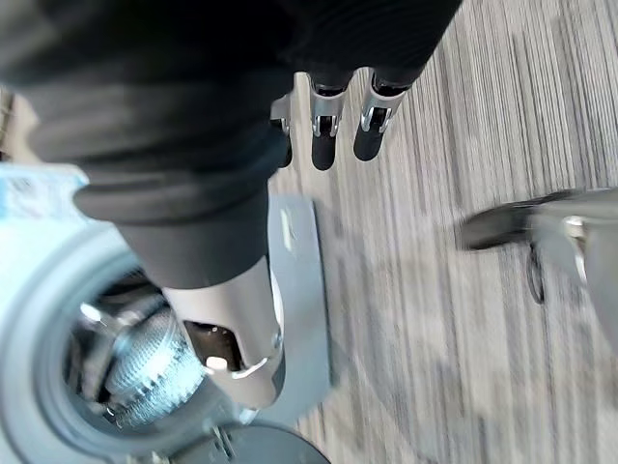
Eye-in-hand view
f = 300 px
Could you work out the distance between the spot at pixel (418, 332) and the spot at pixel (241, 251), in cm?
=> 69.8
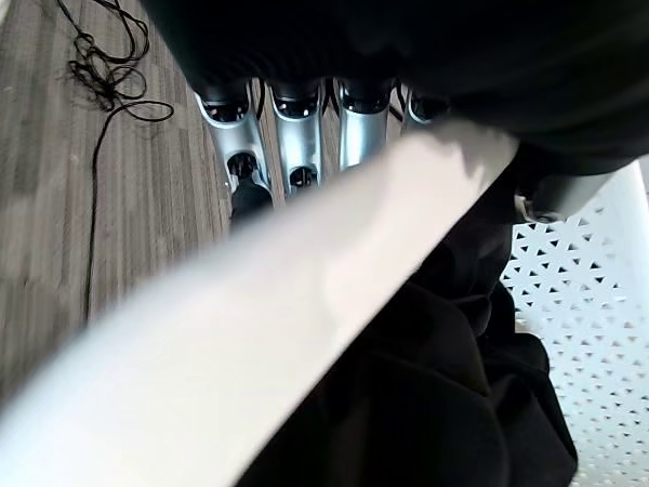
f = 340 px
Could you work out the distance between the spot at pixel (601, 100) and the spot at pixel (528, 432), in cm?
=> 10.5
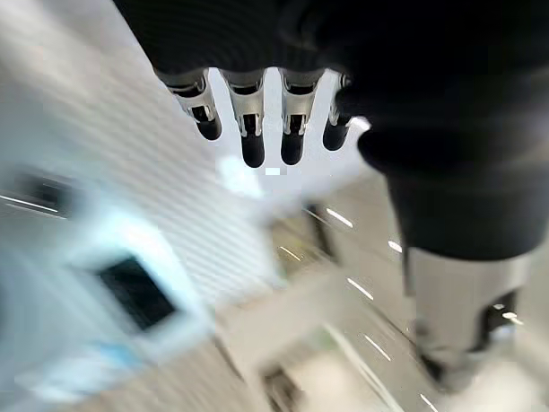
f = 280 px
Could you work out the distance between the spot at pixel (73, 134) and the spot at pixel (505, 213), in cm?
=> 42.6
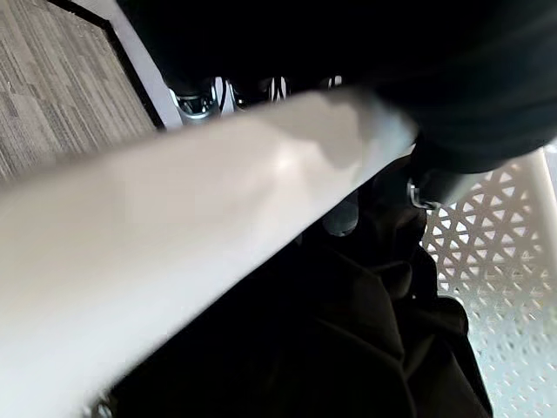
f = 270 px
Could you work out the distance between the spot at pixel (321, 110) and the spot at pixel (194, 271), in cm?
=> 5.6
